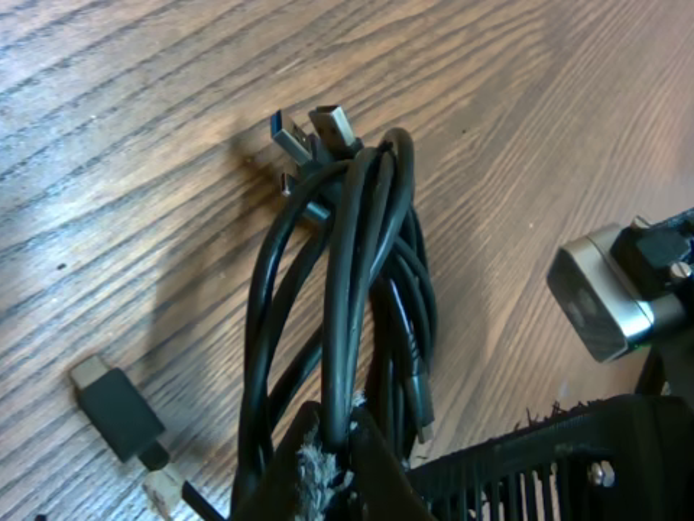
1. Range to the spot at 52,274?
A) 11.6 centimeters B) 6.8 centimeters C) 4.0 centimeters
A) 11.6 centimeters
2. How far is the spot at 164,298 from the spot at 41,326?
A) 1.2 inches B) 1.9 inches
A) 1.2 inches
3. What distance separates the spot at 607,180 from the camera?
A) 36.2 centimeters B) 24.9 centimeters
A) 36.2 centimeters
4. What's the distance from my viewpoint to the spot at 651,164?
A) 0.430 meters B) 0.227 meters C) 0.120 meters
A) 0.430 meters
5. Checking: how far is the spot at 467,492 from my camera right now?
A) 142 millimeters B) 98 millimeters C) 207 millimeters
A) 142 millimeters
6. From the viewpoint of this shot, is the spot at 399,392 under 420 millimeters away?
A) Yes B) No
A) Yes
